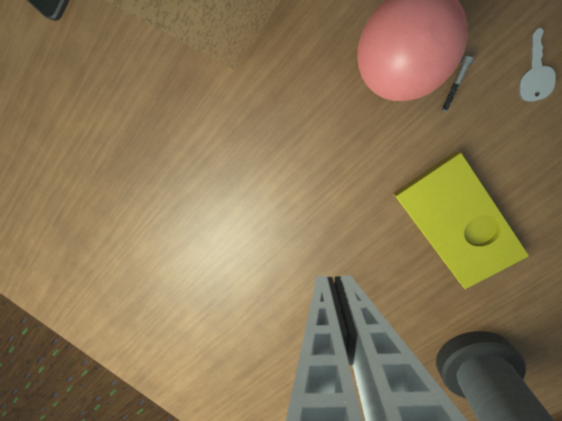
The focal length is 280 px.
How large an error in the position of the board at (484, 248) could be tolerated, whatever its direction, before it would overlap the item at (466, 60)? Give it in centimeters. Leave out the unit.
3.9
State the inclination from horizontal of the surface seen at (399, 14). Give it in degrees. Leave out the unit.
37
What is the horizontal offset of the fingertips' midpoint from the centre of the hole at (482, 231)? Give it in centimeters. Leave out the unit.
16.4
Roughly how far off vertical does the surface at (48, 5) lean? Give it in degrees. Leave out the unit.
90
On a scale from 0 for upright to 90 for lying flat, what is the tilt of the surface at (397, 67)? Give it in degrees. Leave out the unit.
53
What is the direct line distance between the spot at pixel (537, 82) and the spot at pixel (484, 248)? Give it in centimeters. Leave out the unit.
15.5
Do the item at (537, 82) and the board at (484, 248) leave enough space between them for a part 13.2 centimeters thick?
no
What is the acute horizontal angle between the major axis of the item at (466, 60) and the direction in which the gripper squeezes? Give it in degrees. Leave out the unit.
73
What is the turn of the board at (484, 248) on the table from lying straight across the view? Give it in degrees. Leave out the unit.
50
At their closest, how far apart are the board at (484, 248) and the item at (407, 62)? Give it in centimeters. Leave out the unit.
7.0
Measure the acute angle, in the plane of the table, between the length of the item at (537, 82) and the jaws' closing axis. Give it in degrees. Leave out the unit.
78
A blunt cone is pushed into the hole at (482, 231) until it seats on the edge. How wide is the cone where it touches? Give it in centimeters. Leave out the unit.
3.4
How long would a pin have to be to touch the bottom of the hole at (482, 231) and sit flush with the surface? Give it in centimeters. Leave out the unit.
0.6
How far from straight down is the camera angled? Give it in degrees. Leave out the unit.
20
